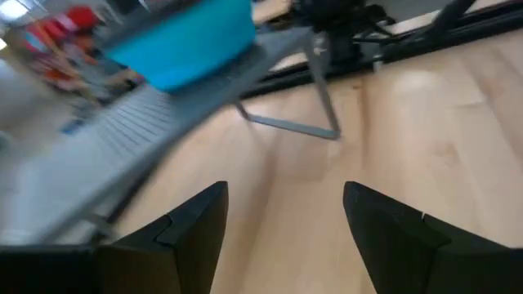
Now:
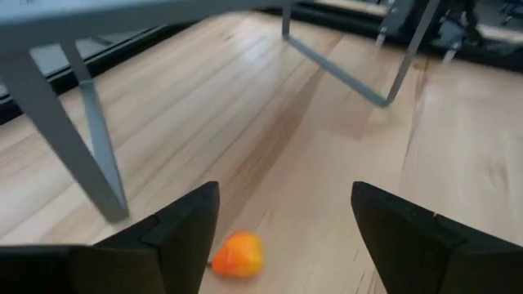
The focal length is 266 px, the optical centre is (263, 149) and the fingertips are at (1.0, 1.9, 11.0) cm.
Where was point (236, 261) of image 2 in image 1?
out of view
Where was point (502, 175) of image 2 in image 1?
[451, 152]
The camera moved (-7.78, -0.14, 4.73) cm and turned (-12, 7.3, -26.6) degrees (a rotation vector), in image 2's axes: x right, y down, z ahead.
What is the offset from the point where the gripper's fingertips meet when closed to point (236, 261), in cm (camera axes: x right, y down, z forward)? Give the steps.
In image 1: out of view, so can't triangulate
Estimated depth ≈ 16.9 cm
Right of the camera = (x − centre x) × depth / focal length = (236 − 263) × 16.9 / 266 = -1.7 cm
Down from the camera = (y − centre y) × depth / focal length = (261 − 149) × 16.9 / 266 = 7.1 cm
Offset = (right, down, depth) − fingertips = (-1.7, 7.1, 16.9) − (1.0, 1.9, 11.0) = (-2.7, 5.2, 5.9) cm
Would closing now pinch that exact spot? no
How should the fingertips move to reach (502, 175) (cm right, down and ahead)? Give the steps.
In image 1: (451, 152)
Lens distortion: small
Corrected for the turn = (451, 152) rotated by (12, -7.3, 26.6) degrees = (396, 170)
Parallax in x = 396 − 502 = -106 px
Pixels from centre = 396 − 263 = 133 px
Depth = (focal length × move right − pixels from centre × move ahead) / parallax = (266 × (-7.78) − 133 × 4.73) / (-106) = (-2069.48 − 629.09) / (-106) = -2698.57 / (-106) = 25.5 cm
Right of the camera ≈ 23.2 cm
Down from the camera ≈ 2.5 cm
Offset = (right, down, depth) − fingertips = (23.2, 2.5, 25.5) − (1.0, 1.9, 11.0) = (22.2, 0.6, 14.5) cm
Would closing now pinch that exact spot? no
